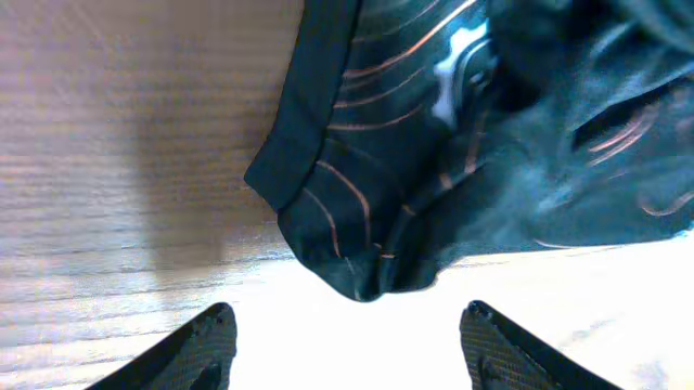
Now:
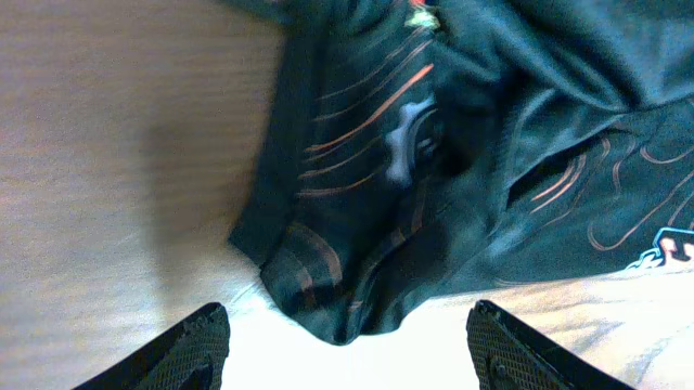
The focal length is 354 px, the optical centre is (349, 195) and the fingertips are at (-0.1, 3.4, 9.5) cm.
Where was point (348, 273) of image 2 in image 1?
[379, 222]
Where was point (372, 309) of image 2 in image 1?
[406, 263]
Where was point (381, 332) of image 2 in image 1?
[409, 289]
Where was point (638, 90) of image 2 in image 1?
out of view
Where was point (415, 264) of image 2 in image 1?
[465, 211]
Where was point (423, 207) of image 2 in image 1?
[478, 146]
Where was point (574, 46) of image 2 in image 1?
out of view
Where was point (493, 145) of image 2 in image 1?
[560, 81]
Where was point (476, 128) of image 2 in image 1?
[540, 61]
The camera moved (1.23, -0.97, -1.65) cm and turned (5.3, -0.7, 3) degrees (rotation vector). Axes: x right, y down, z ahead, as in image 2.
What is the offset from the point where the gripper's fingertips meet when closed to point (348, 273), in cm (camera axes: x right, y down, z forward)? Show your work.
In image 1: (379, 222)
Lens distortion: small
Without the rotation = (379, 222) rotated by (-5.3, 0.7, -3) degrees = (386, 254)
Disparity in x = 386 - 348 = 38 px
Pixels from centre = 386 - 349 = 37 px
Depth = (focal length * move right - pixels from centre * move ahead) / disparity = (354 * 1.23 - 37 * (-1.65)) / 38 = (435.42 - (-61.05)) / 38 = 496.47 / 38 = 13.1 cm
Right of the camera = (x - centre x) * depth / focal length = (348 - 349) * 13.1 / 354 = 0.0 cm
Down from the camera = (y - centre y) * depth / focal length = (273 - 195) * 13.1 / 354 = 2.9 cm
From the fingertips = (right, down, depth) - fingertips = (0.0, 2.9, 13.1) - (-0.1, 3.4, 9.5) = (0.1, -0.5, 3.6) cm
Between the fingers? no
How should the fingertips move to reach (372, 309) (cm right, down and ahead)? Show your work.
In image 1: (406, 263)
Lens distortion: small
Without the rotation = (406, 263) rotated by (-5.3, 0.7, -3) degrees = (416, 295)
Disparity in x = 416 - 372 = 44 px
Pixels from centre = 416 - 349 = 67 px
Depth = (focal length * move right - pixels from centre * move ahead) / disparity = (354 * 1.23 - 67 * (-1.65)) / 44 = (435.42 - (-110.55)) / 44 = 545.97 / 44 = 12.4 cm
Right of the camera = (x - centre x) * depth / focal length = (372 - 349) * 12.4 / 354 = 0.8 cm
Down from the camera = (y - centre y) * depth / focal length = (309 - 195) * 12.4 / 354 = 4.0 cm
From the fingertips = (right, down, depth) - fingertips = (0.8, 4.0, 12.4) - (-0.1, 3.4, 9.5) = (0.9, 0.6, 2.9) cm
Between the fingers? no
